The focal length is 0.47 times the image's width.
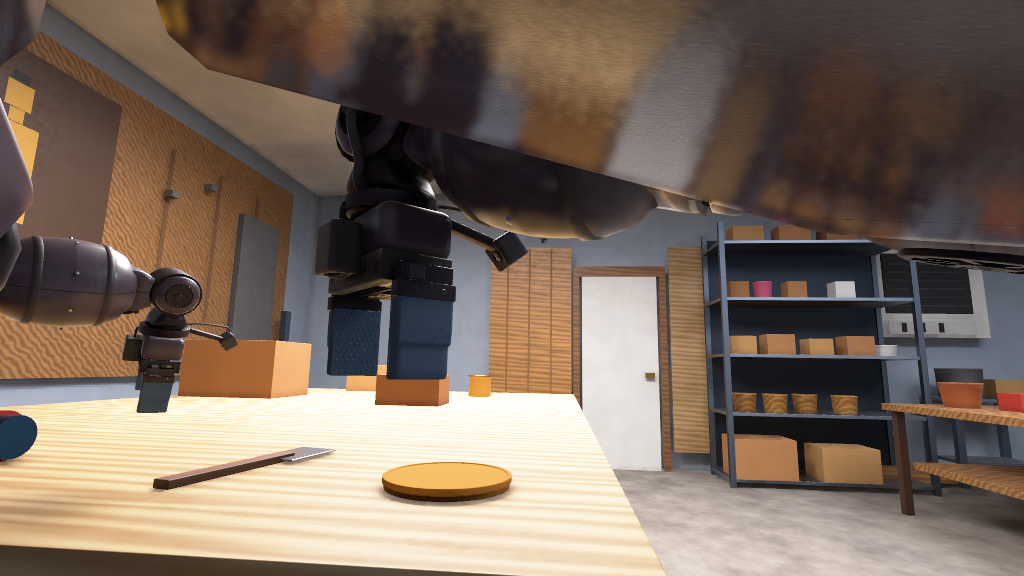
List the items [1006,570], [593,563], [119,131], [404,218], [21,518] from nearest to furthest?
[404,218] → [593,563] → [21,518] → [1006,570] → [119,131]

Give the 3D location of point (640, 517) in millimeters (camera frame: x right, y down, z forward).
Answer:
(936, 1671, 3596)

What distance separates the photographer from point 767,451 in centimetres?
456.1

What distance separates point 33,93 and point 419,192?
376.9 cm

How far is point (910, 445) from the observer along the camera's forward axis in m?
5.203

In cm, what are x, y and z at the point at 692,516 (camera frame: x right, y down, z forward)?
(133.2, 168.6, 364.4)

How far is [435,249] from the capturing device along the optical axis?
33.6 centimetres

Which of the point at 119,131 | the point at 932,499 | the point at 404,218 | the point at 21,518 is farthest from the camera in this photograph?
the point at 932,499

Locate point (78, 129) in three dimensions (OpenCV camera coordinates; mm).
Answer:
(-2703, -988, 3079)

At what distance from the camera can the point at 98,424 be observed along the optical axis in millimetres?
1422

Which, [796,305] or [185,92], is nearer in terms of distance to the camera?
[185,92]

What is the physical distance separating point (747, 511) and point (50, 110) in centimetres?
538.3

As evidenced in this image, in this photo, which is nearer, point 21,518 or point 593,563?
point 593,563

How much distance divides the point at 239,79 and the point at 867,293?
6.280 meters

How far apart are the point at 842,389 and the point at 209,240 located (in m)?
6.301

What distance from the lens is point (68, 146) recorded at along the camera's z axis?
118.77 inches

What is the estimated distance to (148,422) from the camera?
4.885ft

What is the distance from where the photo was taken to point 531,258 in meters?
5.740

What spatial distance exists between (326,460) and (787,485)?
16.488ft

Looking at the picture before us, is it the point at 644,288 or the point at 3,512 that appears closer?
the point at 3,512

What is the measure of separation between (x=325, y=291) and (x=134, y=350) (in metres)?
5.586

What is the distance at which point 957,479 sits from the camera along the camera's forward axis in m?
3.365

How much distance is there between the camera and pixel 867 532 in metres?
3.351
